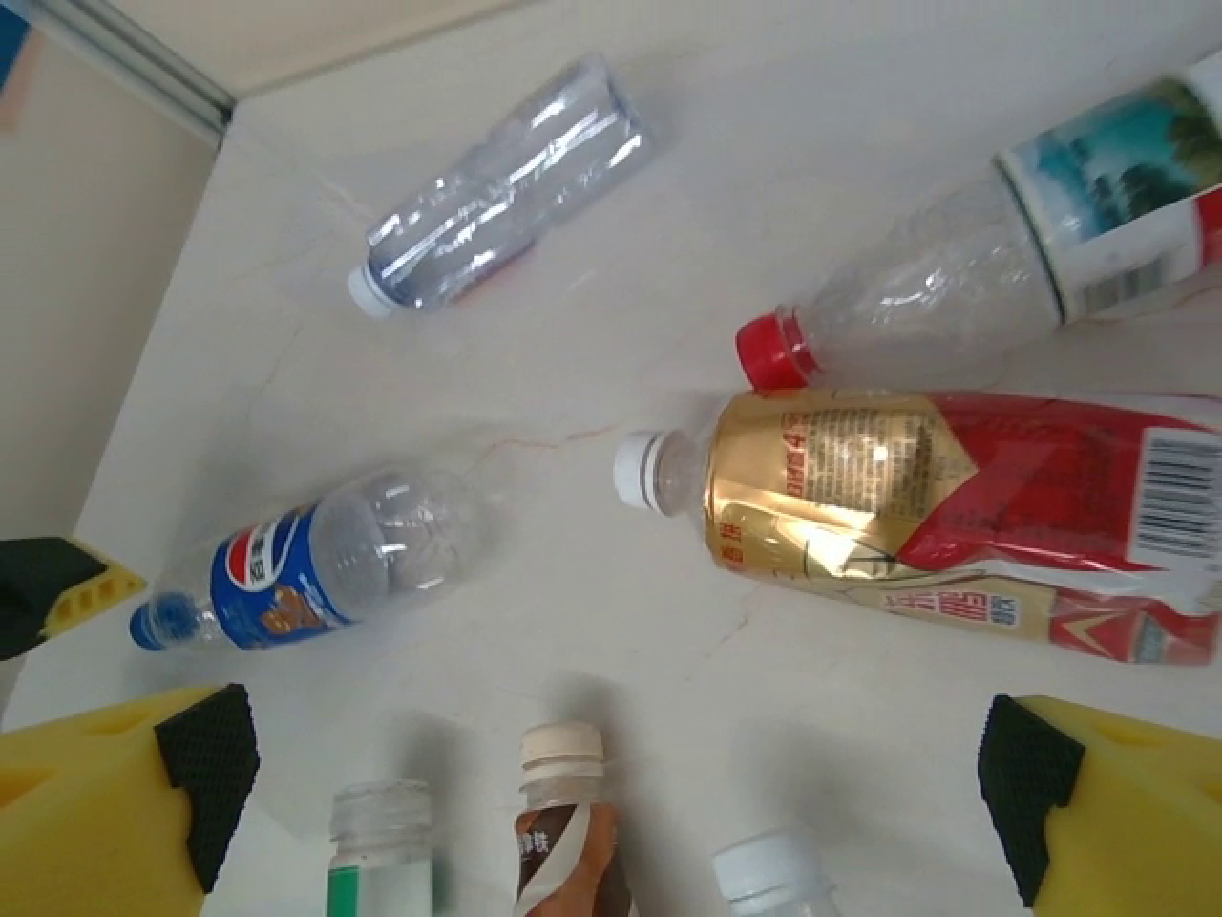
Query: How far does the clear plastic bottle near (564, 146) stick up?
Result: ~5.1 centimeters.
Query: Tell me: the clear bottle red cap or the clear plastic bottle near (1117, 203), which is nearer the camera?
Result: The clear plastic bottle.
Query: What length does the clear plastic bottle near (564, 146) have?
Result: ~17.5 centimeters.
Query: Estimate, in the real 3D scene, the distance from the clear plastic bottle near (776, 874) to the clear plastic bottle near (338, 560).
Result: ~23.4 centimeters.
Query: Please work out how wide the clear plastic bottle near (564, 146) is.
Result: ~5.5 centimeters.
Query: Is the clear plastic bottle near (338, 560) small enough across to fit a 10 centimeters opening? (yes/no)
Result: Yes.
